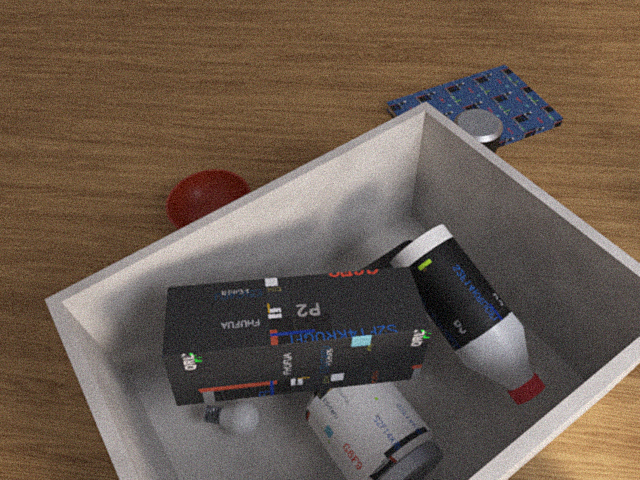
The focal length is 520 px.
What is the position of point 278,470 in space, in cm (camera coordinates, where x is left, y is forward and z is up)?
(3.9, 48.9, -21.6)

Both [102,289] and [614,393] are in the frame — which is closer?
[102,289]

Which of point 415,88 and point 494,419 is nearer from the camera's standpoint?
point 494,419

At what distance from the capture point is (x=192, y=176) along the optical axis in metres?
0.68

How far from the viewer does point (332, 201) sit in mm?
543

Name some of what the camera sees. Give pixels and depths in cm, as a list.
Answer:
- box (293, 334): 39.7 cm
- bottle (470, 312): 45.4 cm

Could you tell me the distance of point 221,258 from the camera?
49.8cm

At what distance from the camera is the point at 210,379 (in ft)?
1.34

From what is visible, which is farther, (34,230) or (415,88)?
(415,88)

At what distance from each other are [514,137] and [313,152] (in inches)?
11.12

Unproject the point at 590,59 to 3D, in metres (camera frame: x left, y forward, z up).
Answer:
(-0.437, 0.844, 0.292)

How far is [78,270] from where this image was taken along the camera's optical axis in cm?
64.2

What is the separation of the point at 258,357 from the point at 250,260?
0.491 feet

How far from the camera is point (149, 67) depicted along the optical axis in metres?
0.89

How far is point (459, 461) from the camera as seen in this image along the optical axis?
48.6 centimetres

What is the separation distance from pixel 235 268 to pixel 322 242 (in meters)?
0.11

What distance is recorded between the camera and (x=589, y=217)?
0.65m

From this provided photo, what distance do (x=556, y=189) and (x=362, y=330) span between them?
0.42 meters
